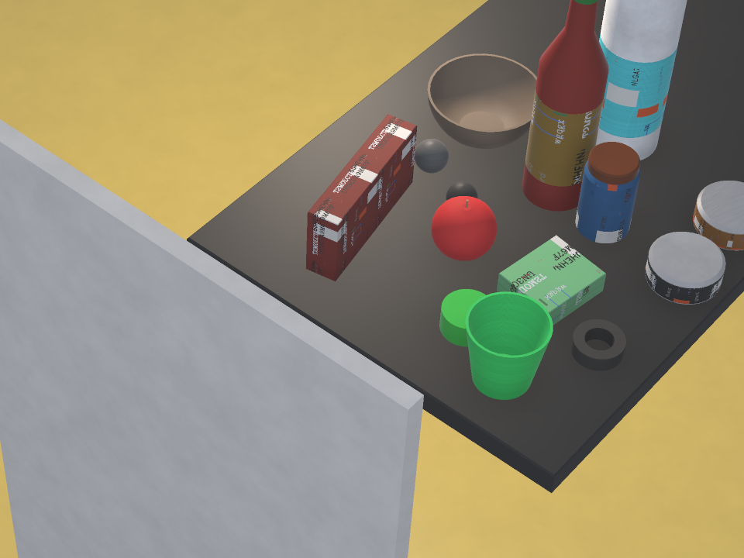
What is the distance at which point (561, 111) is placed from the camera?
7.021 ft

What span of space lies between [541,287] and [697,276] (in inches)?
6.75

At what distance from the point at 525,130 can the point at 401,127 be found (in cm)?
16.1

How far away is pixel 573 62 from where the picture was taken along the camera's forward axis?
2.102 metres

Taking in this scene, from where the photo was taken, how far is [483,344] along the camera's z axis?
2.078 meters

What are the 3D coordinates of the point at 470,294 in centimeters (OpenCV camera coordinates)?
(10.6, 1.7, 211.7)

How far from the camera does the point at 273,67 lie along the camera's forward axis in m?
3.483

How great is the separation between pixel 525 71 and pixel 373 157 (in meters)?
0.266

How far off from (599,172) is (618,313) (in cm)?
15.5

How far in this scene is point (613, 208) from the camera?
7.118ft

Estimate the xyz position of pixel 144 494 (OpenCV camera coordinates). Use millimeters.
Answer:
(-226, 214, 1957)

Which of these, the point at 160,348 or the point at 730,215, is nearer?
the point at 160,348

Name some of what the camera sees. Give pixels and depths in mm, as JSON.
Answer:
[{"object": "bowl", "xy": [482, 99], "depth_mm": 2360}, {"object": "cup", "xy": [506, 335], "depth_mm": 2080}]

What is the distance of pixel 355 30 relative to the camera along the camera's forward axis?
11.684 feet

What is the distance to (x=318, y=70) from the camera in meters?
3.483

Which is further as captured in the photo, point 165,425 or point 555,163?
point 555,163

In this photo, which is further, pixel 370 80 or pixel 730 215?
pixel 370 80

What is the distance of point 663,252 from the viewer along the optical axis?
2.165 metres
